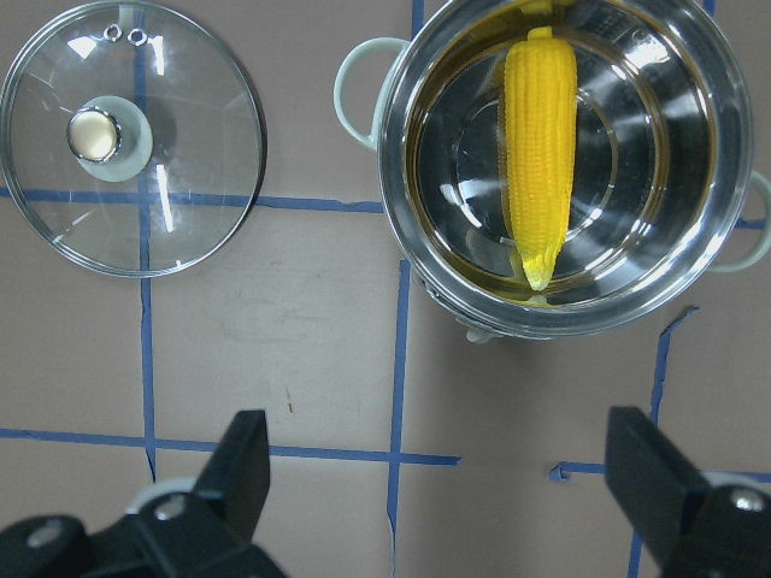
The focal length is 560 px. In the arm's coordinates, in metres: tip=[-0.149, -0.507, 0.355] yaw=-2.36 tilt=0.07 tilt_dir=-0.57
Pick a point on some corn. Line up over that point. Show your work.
Corn: pixel (539, 77)
Going straight down, the gripper lands at: (423, 276)
Offset right in the picture: about 0.079 m
Offset up in the picture: about 0.148 m
Picture right, in the arm's axes = (cos(yaw), sin(yaw)) = (cos(-2.36), sin(-2.36)) = (-0.710, -0.704)
Picture up, in the arm's axes = (-sin(yaw), cos(yaw)) = (0.704, -0.710)
Move = offset right * picture right + offset up * picture up = 0.079 * (-0.710, -0.704) + 0.148 * (0.704, -0.710) = (0.048, -0.161) m
Goal = tip + move = (-0.149, -0.507) + (0.048, -0.161) = (-0.101, -0.668) m
Length of the move = sqrt(0.048^2 + (-0.161)^2) = 0.168 m
Already lined up (within 0.02 m)? 0.168 >= 0.02, so no
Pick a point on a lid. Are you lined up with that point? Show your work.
Lid: pixel (133, 125)
Going straight down, the gripper lands at: (423, 276)
Offset right in the picture: about -0.235 m
Offset up in the picture: about 0.130 m
Picture right, in the arm's axes = (cos(yaw), sin(yaw)) = (cos(-2.36), sin(-2.36)) = (-0.710, -0.704)
Picture up, in the arm's axes = (-sin(yaw), cos(yaw)) = (0.704, -0.710)
Move = offset right * picture right + offset up * picture up = -0.235 * (-0.710, -0.704) + 0.130 * (0.704, -0.710) = (0.258, 0.073) m
Goal = tip + move = (-0.149, -0.507) + (0.258, 0.073) = (0.109, -0.434) m
Length of the move = sqrt(0.258^2 + 0.073^2) = 0.268 m
Lined up (within 0.02 m)? 0.268 >= 0.02, so no
